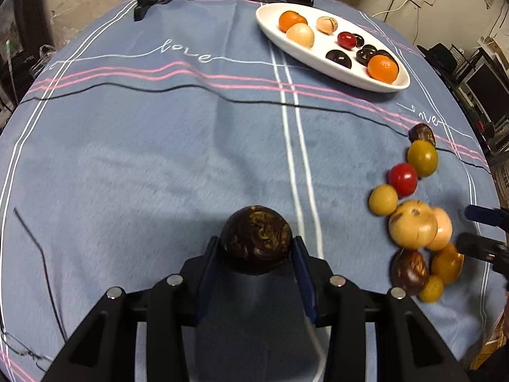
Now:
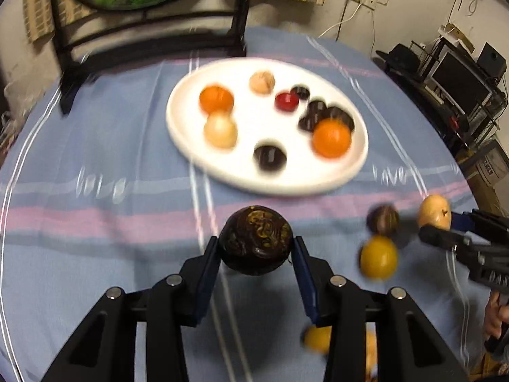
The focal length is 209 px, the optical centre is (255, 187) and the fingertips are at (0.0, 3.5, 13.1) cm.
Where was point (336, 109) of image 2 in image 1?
[386, 52]
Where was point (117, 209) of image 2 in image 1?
[203, 67]
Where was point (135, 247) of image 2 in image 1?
[219, 91]
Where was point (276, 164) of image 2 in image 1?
[345, 63]
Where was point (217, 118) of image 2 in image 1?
[301, 25]
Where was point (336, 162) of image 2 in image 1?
[385, 83]
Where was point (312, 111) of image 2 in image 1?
[367, 49]
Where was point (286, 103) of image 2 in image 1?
[347, 40]
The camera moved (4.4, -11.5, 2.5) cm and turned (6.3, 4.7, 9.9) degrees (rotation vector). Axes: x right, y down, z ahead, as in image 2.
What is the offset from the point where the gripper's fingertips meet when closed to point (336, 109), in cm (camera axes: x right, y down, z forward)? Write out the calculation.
Match in image 1: (386, 52)
Lens distortion: too large to triangulate
Depth by eye ≈ 24.9 cm
Right of the camera ≈ 10.8 cm
Down from the camera ≈ -10.4 cm
Offset = (right, down, depth) − fingertips = (10.8, -10.4, 24.9) − (0.0, 3.5, 13.1) = (10.8, -13.9, 11.8) cm
If I closed now, would that point be between the fingertips? no
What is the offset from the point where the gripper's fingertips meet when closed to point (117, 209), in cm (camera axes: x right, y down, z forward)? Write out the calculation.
Match in image 1: (203, 67)
Lens distortion: too large to triangulate
Depth by eye ≈ 17.3 cm
Right of the camera ≈ -13.6 cm
Down from the camera ≈ 2.1 cm
Offset = (right, down, depth) − fingertips = (-13.6, 2.1, 17.3) − (0.0, 3.5, 13.1) = (-13.6, -1.4, 4.2) cm
If I closed now, would that point be between the fingertips? no
